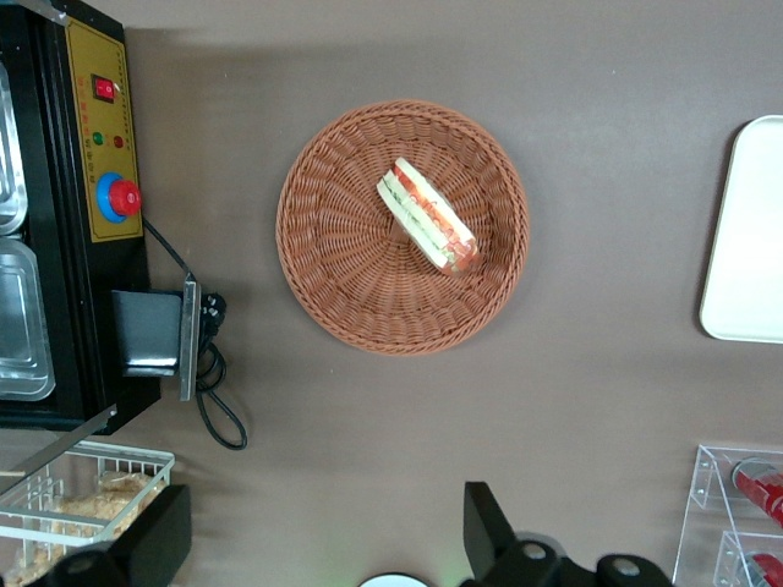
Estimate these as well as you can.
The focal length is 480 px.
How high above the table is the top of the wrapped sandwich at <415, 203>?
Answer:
Approximately 12.7cm
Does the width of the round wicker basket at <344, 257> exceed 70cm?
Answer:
No
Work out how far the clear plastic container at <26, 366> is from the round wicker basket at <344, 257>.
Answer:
Approximately 40.2cm
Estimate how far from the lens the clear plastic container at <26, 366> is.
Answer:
Approximately 56.5cm
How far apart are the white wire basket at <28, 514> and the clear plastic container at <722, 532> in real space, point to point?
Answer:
Approximately 88.3cm
